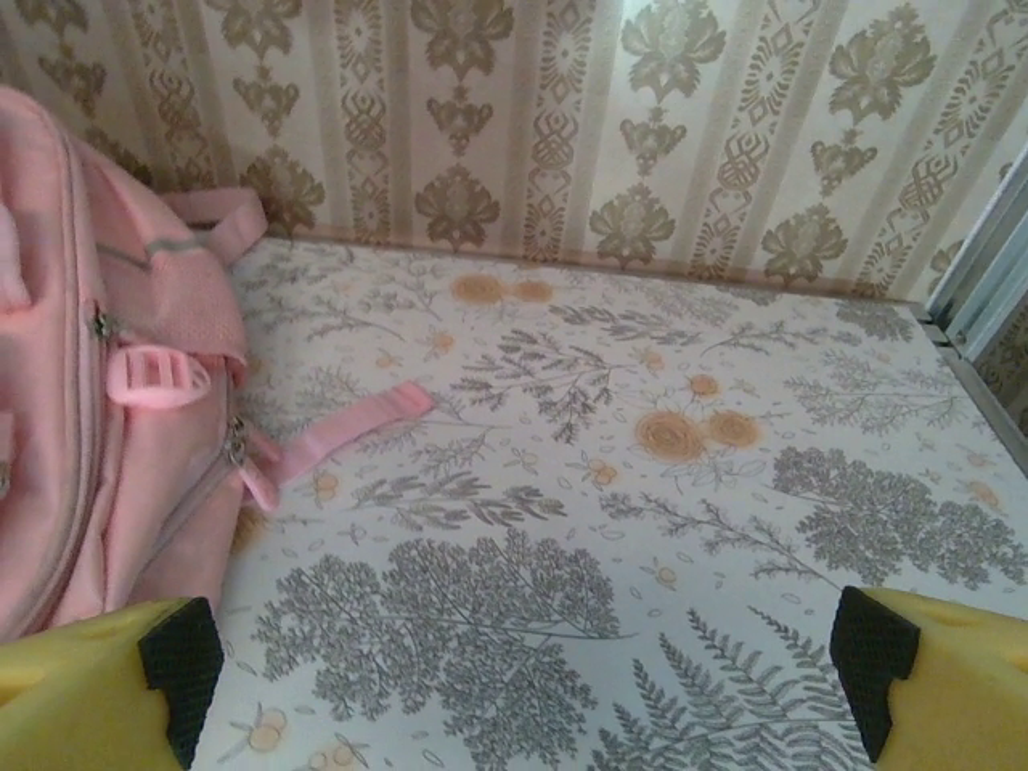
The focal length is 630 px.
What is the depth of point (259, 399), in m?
0.361
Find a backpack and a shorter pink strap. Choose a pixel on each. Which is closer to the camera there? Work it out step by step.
Backpack: pixel (130, 456), depth ≈ 24.3 cm
Shorter pink strap: pixel (405, 402), depth ≈ 36.3 cm
Comparison: 24.3 < 36.3
Closer to the camera: backpack
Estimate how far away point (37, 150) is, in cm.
33.0
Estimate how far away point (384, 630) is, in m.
0.267
